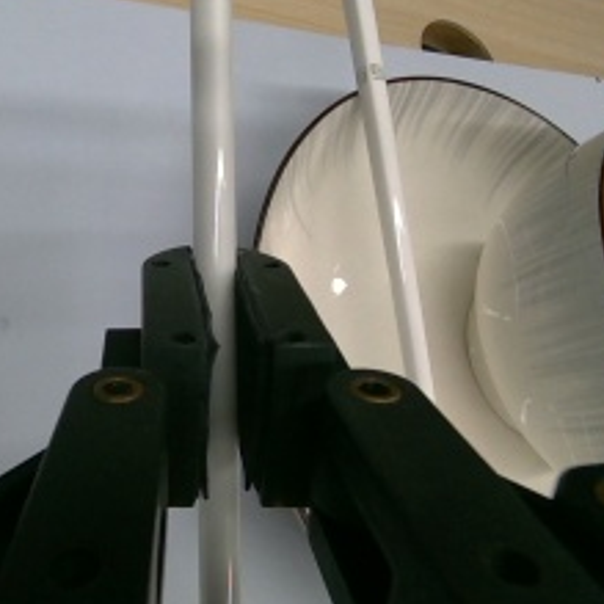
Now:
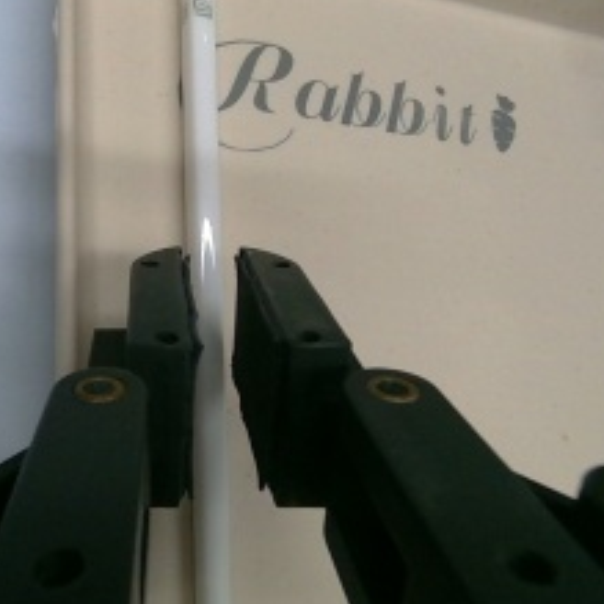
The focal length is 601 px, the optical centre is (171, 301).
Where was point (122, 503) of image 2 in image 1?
on the gripper
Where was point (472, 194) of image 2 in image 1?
out of view
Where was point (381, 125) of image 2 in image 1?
out of view
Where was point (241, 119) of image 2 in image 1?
out of view
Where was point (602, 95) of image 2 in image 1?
out of view
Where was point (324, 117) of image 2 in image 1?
out of view
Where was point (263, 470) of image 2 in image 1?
on the gripper
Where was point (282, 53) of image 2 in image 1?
out of view
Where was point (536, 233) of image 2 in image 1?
out of view
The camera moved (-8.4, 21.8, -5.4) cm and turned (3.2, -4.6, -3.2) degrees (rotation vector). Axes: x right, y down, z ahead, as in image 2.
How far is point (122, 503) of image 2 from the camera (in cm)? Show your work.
Same point in image 1: it moves with the camera, so can't triangulate
Depth ≈ 5.5 cm
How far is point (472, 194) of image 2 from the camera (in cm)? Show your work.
Same point in image 1: out of view, so can't triangulate
Depth ≈ 15.0 cm
